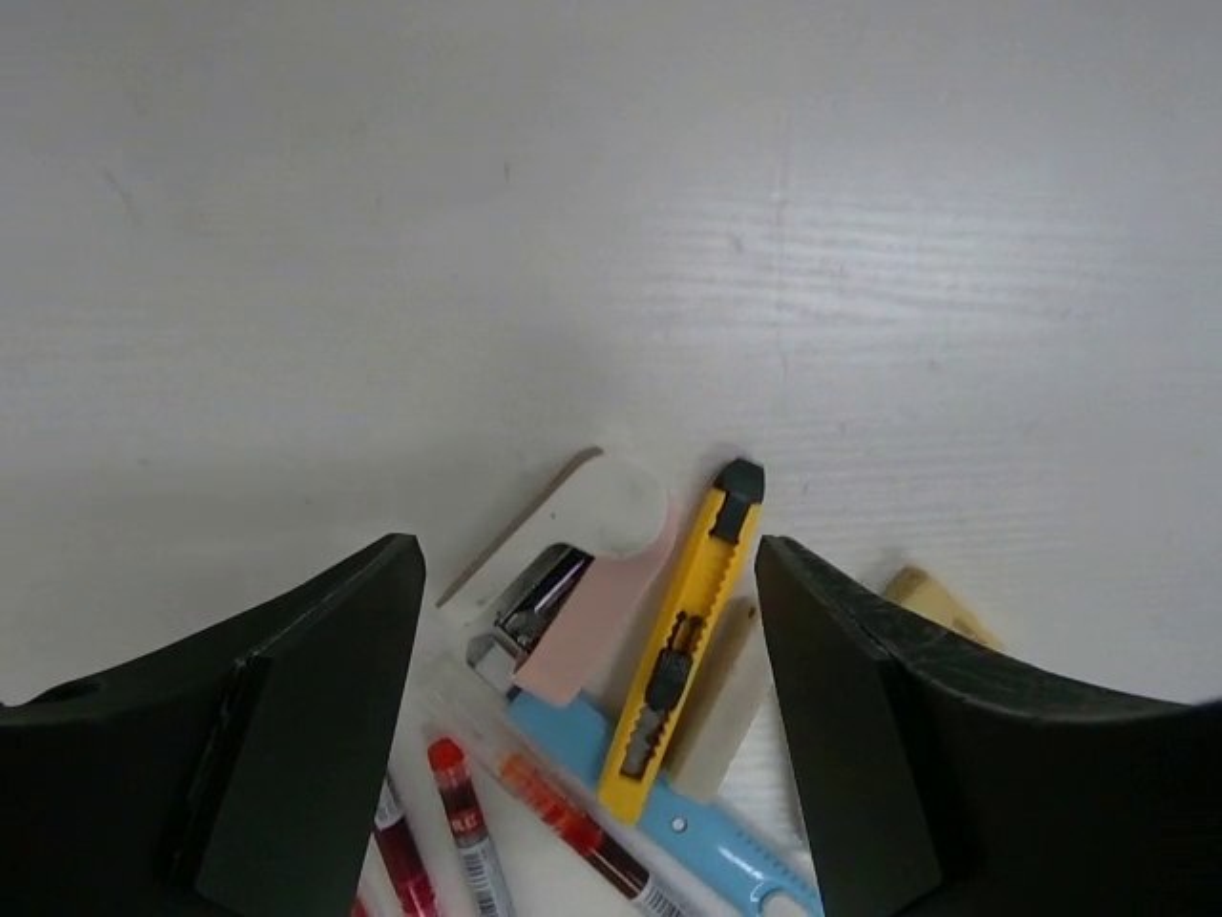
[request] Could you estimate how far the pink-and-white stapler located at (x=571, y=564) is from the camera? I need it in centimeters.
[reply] approximately 19.8cm
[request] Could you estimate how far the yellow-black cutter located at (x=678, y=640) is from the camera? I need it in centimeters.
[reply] approximately 20.9cm
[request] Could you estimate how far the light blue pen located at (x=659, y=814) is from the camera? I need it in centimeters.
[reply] approximately 21.3cm
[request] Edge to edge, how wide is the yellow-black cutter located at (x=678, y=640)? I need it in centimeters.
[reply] approximately 1.6cm
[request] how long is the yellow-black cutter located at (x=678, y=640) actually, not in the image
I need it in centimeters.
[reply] approximately 10.5cm
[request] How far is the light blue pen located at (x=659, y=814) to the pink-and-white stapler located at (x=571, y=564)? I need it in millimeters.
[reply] approximately 79mm
